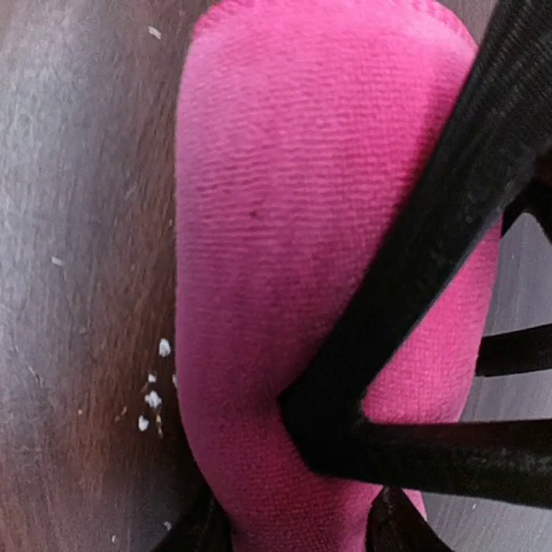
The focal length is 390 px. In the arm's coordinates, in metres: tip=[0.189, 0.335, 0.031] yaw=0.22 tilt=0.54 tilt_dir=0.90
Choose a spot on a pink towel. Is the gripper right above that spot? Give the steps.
Pink towel: at (316, 102)
Going straight down, the gripper lands at: (299, 482)
Gap right in the picture ≈ -0.011 m (measured in the arm's xy plane; from this camera angle, the point appears right of the landing spot)
Gap up in the picture ≈ 0.081 m
Picture right, in the arm's axes = (cos(yaw), sin(yaw)) = (cos(0.22), sin(0.22)) = (0.976, 0.218)
Picture up, in the arm's axes = (-sin(yaw), cos(yaw)) = (-0.218, 0.976)
Move = gap right * picture right + gap up * picture up = -0.011 * (0.976, 0.218) + 0.081 * (-0.218, 0.976) = (-0.028, 0.077) m
New position = tip + move = (0.189, 0.335) + (-0.028, 0.077) = (0.161, 0.412) m
Distance to move = sqrt((-0.028)^2 + 0.077^2) = 0.082 m
Lined up (within 0.02 m)? 0.082 >= 0.02, so no
